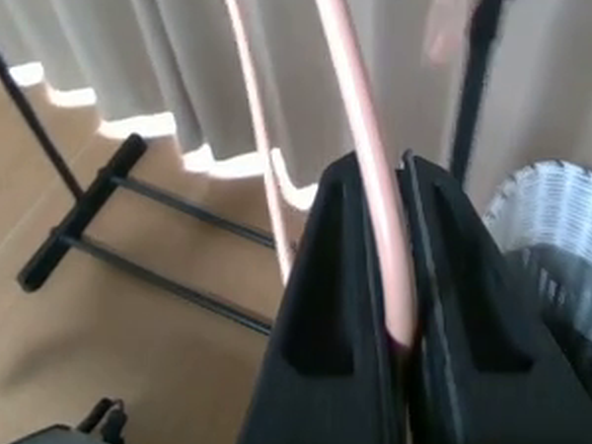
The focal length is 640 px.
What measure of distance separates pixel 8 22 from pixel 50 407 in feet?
2.38

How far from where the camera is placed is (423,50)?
0.85m

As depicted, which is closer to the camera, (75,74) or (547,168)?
(547,168)

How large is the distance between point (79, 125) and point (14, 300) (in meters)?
0.41

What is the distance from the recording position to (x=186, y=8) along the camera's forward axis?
39.59 inches

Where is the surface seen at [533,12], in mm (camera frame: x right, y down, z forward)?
(270, -237, 707)

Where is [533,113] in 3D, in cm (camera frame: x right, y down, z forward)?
(31.7, -14.4, 83.3)

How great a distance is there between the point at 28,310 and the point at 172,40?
1.891 feet

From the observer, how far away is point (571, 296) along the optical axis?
35.84 inches

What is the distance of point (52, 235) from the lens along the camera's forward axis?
4.221ft

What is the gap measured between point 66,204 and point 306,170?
50.1 cm

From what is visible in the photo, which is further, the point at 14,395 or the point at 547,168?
the point at 14,395

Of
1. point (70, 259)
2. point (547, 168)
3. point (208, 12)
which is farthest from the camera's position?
point (70, 259)

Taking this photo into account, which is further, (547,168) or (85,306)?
(85,306)

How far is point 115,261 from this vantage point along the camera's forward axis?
126.3cm

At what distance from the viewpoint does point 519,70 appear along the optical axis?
786 mm

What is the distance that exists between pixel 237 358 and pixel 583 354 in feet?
1.87

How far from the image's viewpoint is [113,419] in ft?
3.52

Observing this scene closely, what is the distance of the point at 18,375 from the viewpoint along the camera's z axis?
117.9 cm

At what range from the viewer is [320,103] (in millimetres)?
1073

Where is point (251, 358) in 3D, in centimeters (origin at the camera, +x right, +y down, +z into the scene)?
(-7.6, 23.8, 114.2)

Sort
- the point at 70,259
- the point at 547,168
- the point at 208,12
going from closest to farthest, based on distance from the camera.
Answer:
1. the point at 547,168
2. the point at 208,12
3. the point at 70,259

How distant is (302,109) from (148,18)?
0.29 meters
